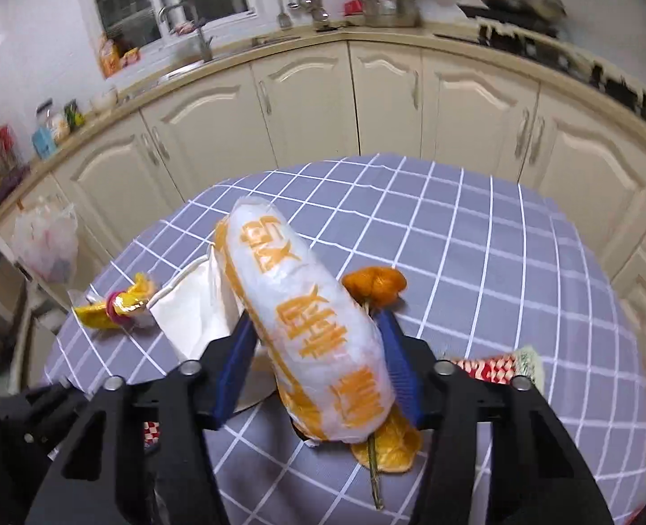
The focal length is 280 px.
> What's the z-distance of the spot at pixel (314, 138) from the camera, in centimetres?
About 113.2 cm.
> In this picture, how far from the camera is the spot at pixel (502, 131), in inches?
About 22.6 in.
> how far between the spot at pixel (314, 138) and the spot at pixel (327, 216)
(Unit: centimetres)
About 102.5 cm.
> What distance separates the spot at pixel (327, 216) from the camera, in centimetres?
About 24.0 cm.
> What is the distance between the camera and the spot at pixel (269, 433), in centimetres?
About 13.4 cm.
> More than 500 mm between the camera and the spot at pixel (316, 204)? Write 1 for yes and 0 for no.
0
